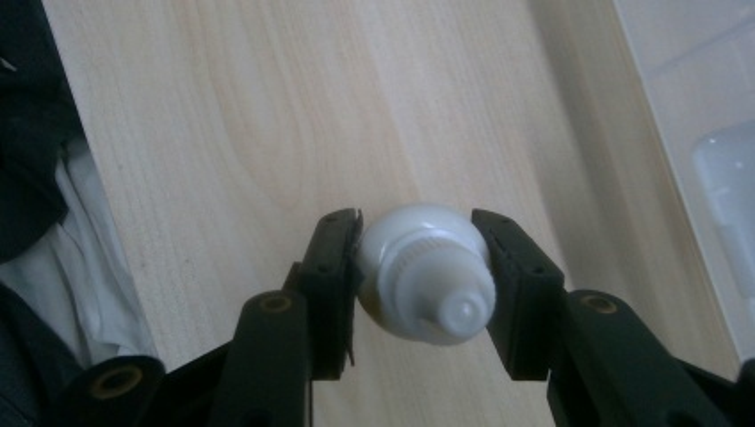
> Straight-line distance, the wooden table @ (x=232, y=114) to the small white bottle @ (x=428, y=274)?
That's roughly 106mm.
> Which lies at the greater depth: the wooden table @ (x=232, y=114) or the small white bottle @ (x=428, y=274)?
My answer is the wooden table.
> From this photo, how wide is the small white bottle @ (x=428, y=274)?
roughly 28mm
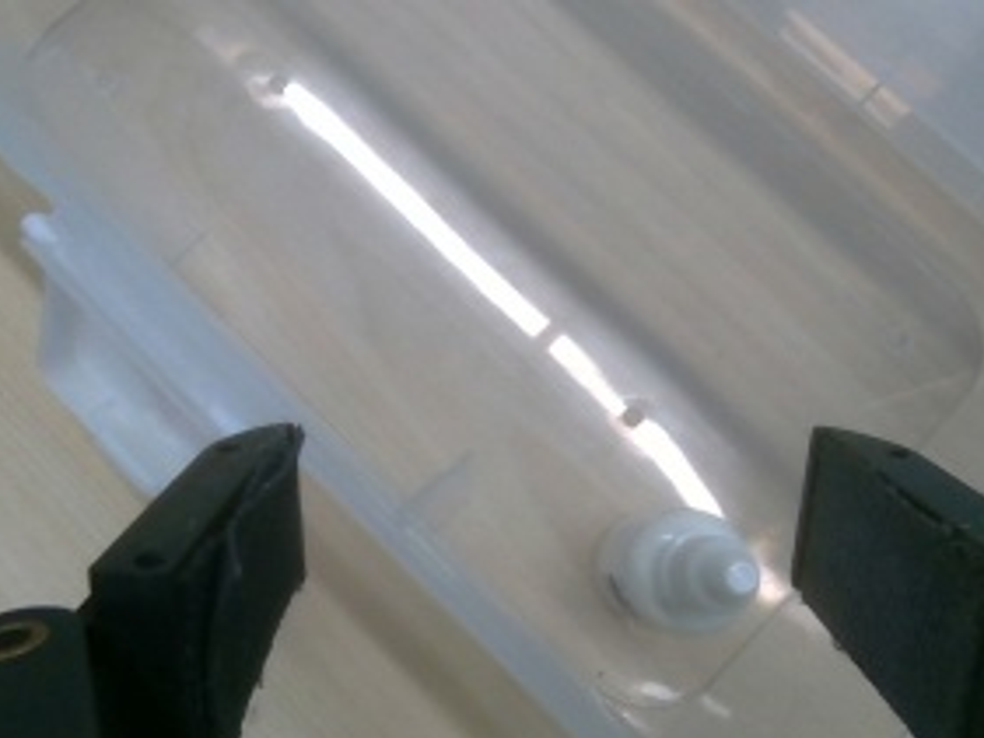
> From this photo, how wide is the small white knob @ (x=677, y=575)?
roughly 41mm
